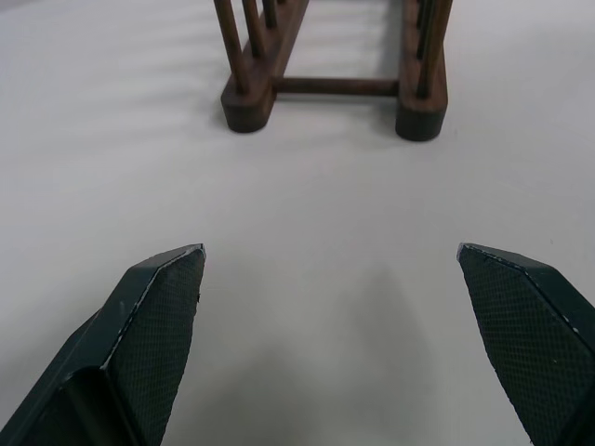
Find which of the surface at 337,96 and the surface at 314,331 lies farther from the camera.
the surface at 337,96
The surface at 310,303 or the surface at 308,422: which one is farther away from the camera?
the surface at 310,303
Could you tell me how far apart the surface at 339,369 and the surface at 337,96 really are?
around 16.0 cm
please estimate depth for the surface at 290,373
around 11.6 cm
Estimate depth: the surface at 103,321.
around 6.3 cm
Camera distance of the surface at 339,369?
around 11.7 cm
